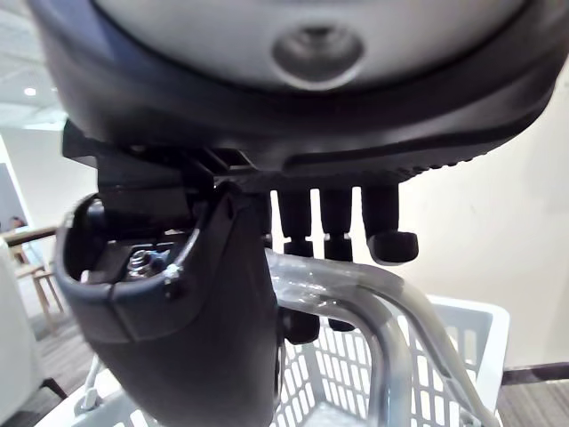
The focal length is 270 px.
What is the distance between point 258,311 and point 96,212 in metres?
0.048

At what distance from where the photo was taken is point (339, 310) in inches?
4.02

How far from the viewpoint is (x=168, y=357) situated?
0.185ft

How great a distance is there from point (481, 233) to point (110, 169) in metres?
0.767

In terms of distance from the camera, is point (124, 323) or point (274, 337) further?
point (274, 337)

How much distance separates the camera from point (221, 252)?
6.4cm

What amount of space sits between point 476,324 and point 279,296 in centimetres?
26.2

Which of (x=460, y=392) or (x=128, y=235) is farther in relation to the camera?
(x=460, y=392)

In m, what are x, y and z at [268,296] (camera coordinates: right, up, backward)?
(-0.007, -0.024, -0.082)

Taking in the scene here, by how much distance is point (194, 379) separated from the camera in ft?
0.199

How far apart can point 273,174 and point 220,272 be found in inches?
1.48

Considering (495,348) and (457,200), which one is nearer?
(495,348)

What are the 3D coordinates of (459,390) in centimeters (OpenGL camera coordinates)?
(6.8, -6.9, -10.8)

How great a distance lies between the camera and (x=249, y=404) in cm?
7.2

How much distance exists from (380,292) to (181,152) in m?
0.082

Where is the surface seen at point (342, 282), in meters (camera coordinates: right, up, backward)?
(0.020, -0.024, -0.102)

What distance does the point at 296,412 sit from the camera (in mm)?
350

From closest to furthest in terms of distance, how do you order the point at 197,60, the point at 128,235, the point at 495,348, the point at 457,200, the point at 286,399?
the point at 197,60, the point at 128,235, the point at 495,348, the point at 286,399, the point at 457,200

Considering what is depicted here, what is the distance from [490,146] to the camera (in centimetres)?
6.2

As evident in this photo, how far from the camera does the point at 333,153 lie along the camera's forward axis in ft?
0.207

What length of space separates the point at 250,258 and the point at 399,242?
3.09 inches

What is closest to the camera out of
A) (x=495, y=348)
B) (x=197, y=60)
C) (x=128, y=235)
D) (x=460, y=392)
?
(x=197, y=60)

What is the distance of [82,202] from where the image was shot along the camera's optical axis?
0.065 metres
